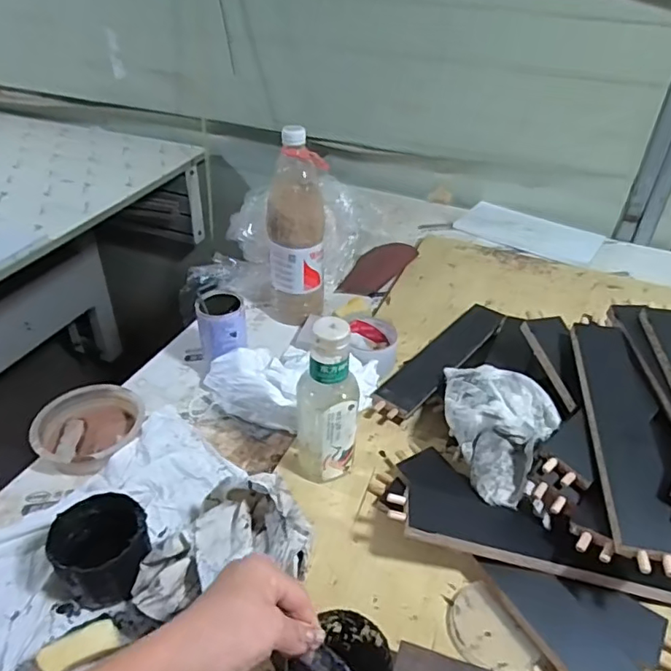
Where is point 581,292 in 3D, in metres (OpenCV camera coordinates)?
(0.447, -0.079, 0.995)

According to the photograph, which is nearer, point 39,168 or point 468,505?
point 468,505

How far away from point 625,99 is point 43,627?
134.6 cm

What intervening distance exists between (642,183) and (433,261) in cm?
48.0

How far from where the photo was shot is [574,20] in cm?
117.3

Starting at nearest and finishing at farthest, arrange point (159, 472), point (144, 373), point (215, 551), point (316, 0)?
point (215, 551) → point (159, 472) → point (144, 373) → point (316, 0)

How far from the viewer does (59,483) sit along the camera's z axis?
0.635 m

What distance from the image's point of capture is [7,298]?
1.435 metres

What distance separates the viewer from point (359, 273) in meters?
1.032

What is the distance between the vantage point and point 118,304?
1.848 metres

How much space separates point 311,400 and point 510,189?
3.245ft

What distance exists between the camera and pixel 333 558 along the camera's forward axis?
55.9cm

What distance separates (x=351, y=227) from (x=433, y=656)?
2.413 ft

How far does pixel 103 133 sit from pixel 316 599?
1471 mm

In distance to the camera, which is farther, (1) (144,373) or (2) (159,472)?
(1) (144,373)

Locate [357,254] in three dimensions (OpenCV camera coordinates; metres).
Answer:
(0.043, -0.157, 1.059)

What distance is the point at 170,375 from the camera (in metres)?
0.798

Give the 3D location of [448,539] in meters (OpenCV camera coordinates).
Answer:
(0.108, 0.194, 0.522)

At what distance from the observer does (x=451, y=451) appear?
0.646 m

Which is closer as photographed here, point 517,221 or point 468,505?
point 468,505

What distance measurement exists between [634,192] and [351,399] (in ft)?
2.980

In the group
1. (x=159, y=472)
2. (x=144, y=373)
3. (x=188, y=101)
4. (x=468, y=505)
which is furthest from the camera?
(x=188, y=101)

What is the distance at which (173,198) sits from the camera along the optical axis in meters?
1.530
